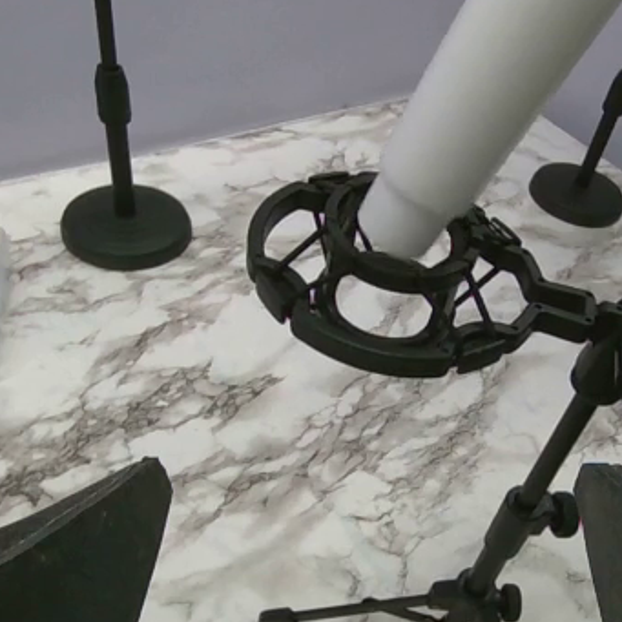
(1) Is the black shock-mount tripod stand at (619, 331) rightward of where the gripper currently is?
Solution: yes
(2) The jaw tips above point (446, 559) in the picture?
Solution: yes
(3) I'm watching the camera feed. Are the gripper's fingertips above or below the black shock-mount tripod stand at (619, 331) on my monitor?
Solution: below
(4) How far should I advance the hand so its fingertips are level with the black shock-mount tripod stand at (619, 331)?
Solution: 87 mm
